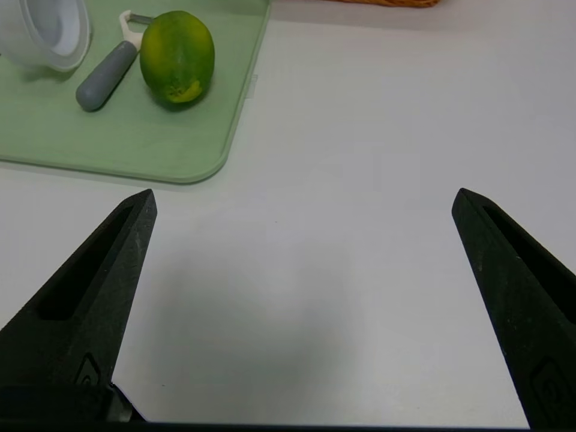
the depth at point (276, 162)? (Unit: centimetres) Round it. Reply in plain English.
Around 32 centimetres.
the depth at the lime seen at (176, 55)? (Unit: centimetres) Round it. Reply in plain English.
Around 30 centimetres.
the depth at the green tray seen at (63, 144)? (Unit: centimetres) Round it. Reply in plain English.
Around 32 centimetres.
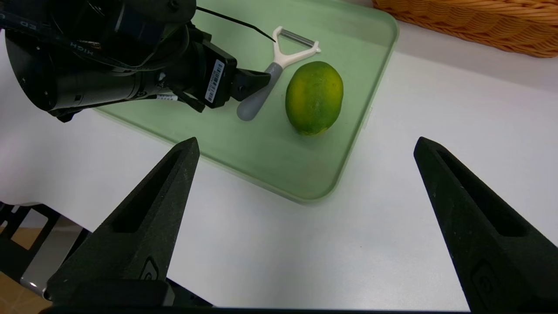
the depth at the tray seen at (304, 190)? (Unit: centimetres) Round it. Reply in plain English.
Around 33 centimetres.
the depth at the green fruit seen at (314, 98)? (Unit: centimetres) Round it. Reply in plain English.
Around 29 centimetres.
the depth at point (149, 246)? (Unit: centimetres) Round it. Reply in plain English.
Around 7 centimetres.
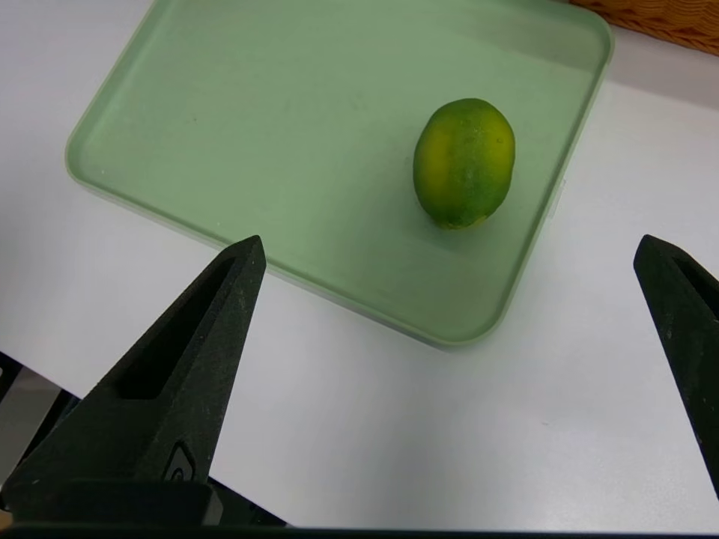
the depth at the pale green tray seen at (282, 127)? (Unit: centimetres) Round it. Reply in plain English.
Around 39 centimetres.
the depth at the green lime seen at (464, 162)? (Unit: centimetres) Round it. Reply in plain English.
Around 28 centimetres.
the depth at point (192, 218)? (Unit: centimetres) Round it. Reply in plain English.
Around 39 centimetres.
